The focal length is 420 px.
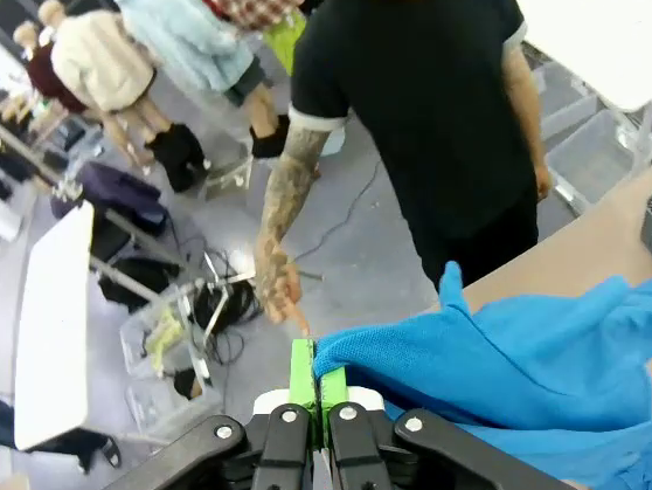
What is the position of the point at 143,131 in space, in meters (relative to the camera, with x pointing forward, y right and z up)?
(2.755, -1.305, 0.804)

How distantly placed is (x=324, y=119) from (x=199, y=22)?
1.077 meters

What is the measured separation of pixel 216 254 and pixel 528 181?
6.731 ft

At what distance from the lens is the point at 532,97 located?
0.813 meters

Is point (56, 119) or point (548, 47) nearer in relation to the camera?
point (548, 47)

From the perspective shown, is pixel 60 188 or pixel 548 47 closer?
pixel 548 47

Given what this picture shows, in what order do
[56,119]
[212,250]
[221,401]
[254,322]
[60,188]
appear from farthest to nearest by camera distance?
[56,119]
[212,250]
[254,322]
[221,401]
[60,188]

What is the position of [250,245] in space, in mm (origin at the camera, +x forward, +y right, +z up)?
(2491, -448, 0)

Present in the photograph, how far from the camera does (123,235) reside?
99.07 inches

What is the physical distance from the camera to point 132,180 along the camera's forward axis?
2720mm

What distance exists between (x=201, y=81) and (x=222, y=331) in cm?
132.2

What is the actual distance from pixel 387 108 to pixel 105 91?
7.583 feet

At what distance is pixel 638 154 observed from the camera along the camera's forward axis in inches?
52.09

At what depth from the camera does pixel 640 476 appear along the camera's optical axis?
50.7cm

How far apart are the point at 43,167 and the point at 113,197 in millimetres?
1301

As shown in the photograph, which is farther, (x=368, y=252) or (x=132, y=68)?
(x=132, y=68)

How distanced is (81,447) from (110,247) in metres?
1.346

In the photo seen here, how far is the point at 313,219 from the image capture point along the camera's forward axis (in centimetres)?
236.4

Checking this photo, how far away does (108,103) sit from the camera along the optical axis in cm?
238.4

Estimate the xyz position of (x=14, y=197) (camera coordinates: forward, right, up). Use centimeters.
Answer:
(544.5, -498.9, 76.9)

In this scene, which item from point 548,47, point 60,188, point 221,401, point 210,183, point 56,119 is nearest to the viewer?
point 548,47

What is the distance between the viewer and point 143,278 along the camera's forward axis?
2595 millimetres

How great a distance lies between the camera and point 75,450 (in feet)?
7.153
